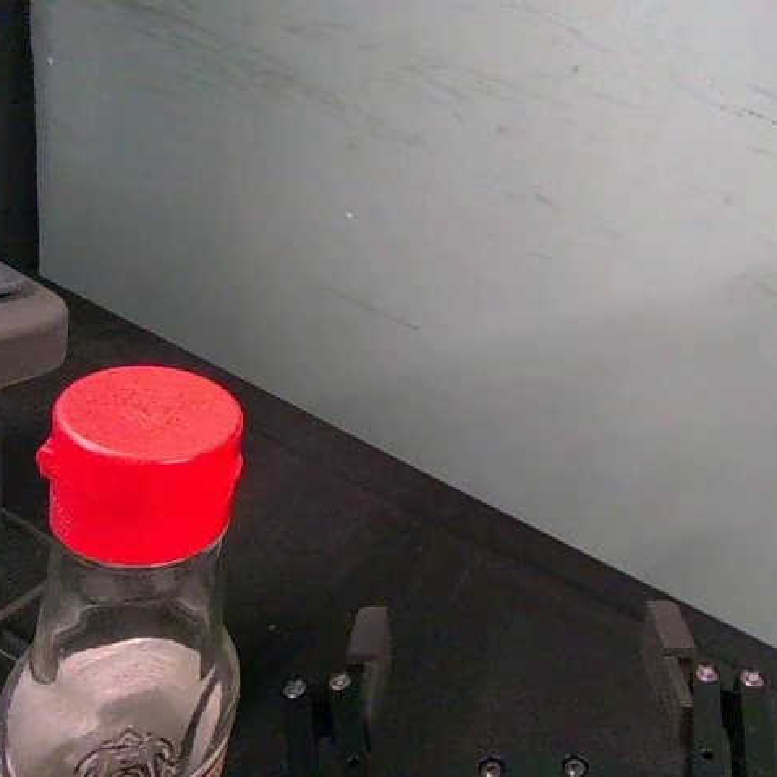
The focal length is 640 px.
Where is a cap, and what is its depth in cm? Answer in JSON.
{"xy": [138, 460], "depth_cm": 9.5}
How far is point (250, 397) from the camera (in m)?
0.418
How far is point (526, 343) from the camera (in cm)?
67.7
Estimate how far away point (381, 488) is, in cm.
38.3
